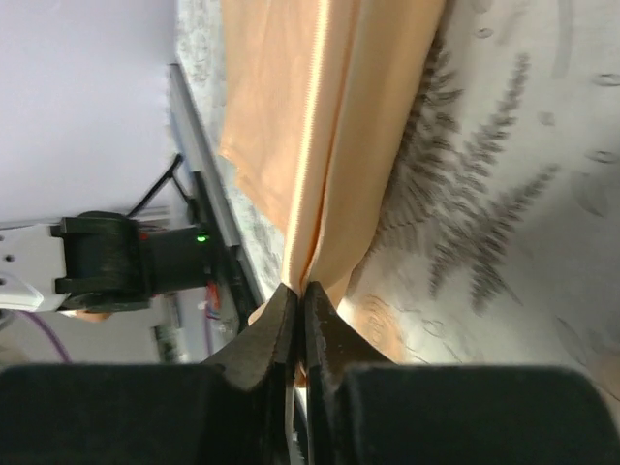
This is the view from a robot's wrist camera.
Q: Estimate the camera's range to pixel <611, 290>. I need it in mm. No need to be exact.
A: 91 millimetres
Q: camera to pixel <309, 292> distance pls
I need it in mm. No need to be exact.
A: 129 millimetres
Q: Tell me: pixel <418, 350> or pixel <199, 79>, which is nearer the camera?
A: Pixel <418, 350>
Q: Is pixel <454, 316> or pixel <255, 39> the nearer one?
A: Pixel <454, 316>
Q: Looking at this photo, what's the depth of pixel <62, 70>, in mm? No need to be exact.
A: 537 millimetres
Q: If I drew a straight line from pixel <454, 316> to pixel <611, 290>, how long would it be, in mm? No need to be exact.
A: 49 millimetres
